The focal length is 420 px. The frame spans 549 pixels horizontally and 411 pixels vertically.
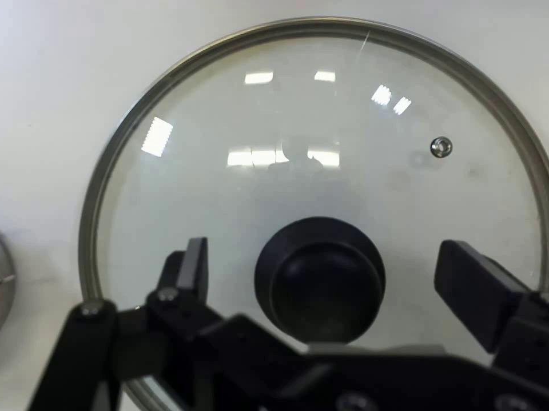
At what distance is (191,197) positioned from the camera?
0.23 meters

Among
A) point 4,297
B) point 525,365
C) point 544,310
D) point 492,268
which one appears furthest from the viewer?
point 4,297

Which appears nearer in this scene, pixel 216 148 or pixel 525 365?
pixel 525 365

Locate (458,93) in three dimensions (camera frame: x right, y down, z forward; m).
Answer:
(0.093, -0.057, 0.222)

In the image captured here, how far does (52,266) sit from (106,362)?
0.17 meters

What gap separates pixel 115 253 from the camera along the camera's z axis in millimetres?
230

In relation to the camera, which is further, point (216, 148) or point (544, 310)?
point (216, 148)

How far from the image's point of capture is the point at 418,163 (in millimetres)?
226

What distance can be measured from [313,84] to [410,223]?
0.294 feet

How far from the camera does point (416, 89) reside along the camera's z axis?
0.725ft

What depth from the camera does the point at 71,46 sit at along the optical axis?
0.22 m

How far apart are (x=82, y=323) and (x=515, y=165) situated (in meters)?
0.22

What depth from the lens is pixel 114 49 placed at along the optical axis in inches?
8.58

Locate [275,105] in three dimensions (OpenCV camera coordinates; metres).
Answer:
(0.000, -0.053, 0.222)

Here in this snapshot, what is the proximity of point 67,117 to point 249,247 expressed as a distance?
122 mm

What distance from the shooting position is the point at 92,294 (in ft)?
0.76

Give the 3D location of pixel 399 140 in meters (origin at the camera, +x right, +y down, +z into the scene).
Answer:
(0.064, -0.034, 0.224)

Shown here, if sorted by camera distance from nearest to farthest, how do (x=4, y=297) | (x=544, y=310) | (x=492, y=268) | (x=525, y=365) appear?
1. (x=525, y=365)
2. (x=544, y=310)
3. (x=492, y=268)
4. (x=4, y=297)

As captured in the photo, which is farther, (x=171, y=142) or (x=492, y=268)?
(x=171, y=142)

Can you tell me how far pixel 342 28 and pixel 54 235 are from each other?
0.19 metres

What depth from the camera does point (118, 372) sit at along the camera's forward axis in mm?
104

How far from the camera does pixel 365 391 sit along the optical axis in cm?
7.8

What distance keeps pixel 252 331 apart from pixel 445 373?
43 millimetres
